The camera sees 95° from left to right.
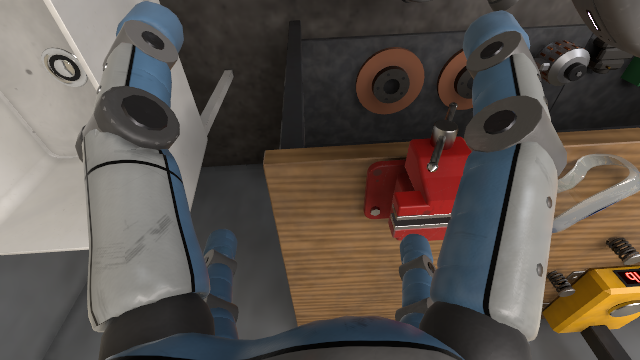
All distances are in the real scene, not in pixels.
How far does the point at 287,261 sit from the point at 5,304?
0.849m

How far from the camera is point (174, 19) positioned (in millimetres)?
88

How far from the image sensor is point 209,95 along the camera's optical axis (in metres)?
1.318

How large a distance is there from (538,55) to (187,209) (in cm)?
134.1

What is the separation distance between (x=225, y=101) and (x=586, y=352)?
1.589m

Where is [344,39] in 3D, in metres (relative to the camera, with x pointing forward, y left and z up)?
(0.981, -0.082, 0.472)

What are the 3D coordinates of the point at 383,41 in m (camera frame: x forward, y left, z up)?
(0.992, -0.216, 0.471)

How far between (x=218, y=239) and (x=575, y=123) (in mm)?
1636

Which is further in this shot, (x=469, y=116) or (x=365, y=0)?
(x=469, y=116)

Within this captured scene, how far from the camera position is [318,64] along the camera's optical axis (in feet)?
3.386

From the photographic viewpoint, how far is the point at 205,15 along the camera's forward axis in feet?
3.618

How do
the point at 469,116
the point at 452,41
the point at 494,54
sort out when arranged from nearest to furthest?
the point at 494,54 < the point at 452,41 < the point at 469,116

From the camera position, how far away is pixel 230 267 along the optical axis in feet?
0.457

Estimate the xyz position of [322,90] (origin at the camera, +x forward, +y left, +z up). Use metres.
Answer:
(1.099, -0.009, 0.337)

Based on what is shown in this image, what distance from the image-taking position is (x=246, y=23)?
44.45 inches

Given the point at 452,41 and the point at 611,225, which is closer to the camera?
the point at 611,225

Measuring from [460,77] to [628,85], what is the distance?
72.5cm

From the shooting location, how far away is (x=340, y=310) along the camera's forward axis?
826 mm

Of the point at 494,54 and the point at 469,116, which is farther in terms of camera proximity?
the point at 469,116

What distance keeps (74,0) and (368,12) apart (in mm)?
1000

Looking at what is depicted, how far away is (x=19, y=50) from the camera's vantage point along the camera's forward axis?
2.116 ft

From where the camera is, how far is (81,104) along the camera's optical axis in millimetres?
737

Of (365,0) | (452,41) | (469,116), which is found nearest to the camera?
(452,41)
